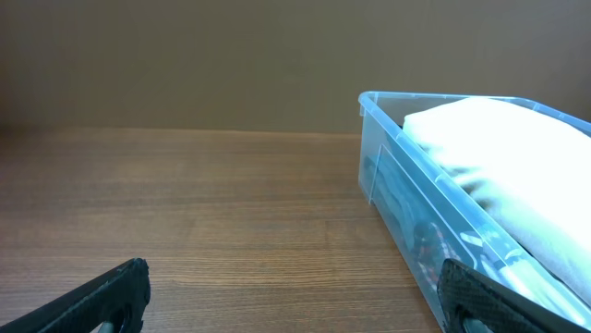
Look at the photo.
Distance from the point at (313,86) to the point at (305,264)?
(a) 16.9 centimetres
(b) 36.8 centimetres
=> (b) 36.8 centimetres
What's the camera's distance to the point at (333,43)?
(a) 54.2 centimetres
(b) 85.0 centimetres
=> (a) 54.2 centimetres
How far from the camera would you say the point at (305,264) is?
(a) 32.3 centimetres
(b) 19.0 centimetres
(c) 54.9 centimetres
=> (a) 32.3 centimetres
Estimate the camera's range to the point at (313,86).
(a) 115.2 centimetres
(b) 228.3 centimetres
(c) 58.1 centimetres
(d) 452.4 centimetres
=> (c) 58.1 centimetres
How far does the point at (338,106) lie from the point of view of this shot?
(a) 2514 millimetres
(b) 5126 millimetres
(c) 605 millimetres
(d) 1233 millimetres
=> (c) 605 millimetres
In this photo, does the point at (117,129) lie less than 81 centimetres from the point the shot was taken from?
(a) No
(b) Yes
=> (b) Yes
